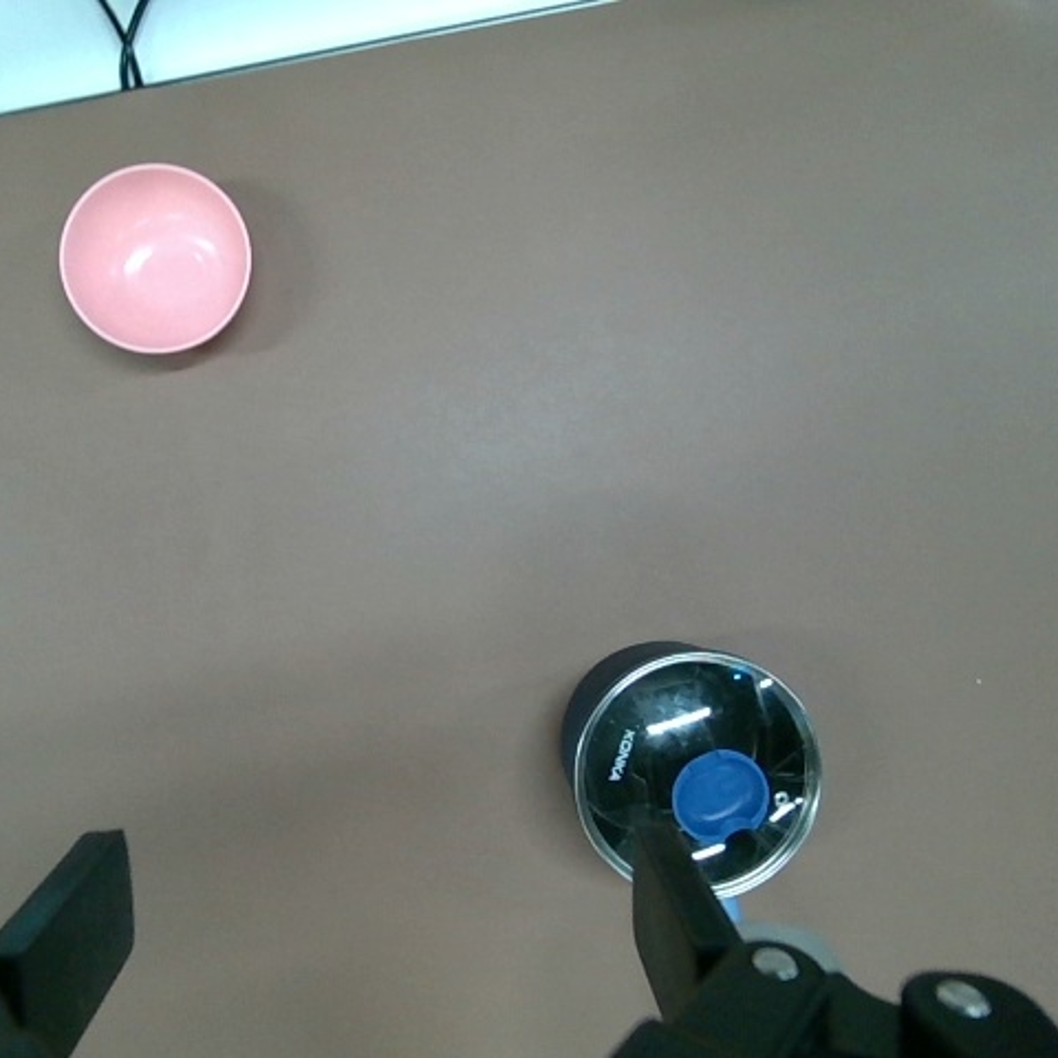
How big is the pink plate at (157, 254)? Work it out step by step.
True size ≈ 13.5 cm
Opposite edges: (60, 258), (250, 258)
Size in pixels = 250 − 60 = 190 px
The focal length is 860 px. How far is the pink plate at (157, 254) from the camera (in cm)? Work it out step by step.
Depth = focal length × true size / size in pixels = 860 × 13.5 / 190 = 61.1 cm
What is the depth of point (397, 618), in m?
0.664
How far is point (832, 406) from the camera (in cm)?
66.9
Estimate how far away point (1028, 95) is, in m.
0.663
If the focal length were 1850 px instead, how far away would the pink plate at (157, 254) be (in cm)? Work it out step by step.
Depth = focal length × true size / size in pixels = 1850 × 13.5 / 190 = 131.4 cm
